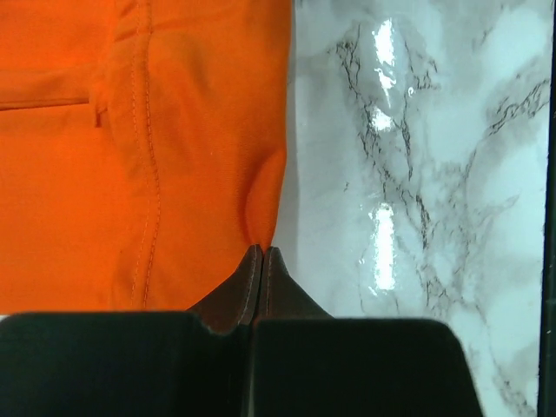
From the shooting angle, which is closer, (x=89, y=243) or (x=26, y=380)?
(x=26, y=380)

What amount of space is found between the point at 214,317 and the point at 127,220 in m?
0.131

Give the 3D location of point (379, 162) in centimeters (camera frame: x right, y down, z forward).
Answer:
(5.6, -2.8, 19.3)

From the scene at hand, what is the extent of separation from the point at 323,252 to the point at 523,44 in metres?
0.160

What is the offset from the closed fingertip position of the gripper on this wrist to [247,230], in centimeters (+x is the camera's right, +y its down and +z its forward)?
(-1.0, -1.0, 1.5)

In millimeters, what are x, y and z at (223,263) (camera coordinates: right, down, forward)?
(-28, 25, 167)

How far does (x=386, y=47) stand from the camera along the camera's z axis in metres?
0.189

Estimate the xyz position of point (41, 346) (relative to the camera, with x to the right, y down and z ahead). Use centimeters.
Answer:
(-2.2, 1.3, 3.2)

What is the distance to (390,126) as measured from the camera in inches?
7.54

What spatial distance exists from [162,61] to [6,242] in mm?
141

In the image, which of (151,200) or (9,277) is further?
(9,277)

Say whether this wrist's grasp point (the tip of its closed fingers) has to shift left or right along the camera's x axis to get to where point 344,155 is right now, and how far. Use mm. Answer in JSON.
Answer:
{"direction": "right", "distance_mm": 43}

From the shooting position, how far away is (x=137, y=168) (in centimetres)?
17.3

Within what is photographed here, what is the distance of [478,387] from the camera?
19.6 centimetres

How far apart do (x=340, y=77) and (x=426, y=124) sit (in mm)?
55

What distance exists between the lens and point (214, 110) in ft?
0.530

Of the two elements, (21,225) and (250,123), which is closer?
(250,123)

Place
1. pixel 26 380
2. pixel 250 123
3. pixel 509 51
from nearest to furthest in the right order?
pixel 26 380 < pixel 250 123 < pixel 509 51

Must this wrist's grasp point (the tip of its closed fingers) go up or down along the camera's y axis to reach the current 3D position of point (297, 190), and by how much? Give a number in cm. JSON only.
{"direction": "up", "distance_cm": 3.1}

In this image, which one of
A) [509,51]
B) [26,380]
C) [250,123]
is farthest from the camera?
[509,51]

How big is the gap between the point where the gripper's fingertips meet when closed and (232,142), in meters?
0.055

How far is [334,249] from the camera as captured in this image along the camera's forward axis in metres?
0.196

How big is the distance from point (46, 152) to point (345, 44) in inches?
7.12

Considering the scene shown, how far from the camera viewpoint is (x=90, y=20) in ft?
0.608

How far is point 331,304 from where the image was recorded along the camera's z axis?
198 millimetres

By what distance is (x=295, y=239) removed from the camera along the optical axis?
197 mm

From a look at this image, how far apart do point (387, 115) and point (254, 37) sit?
0.084 metres
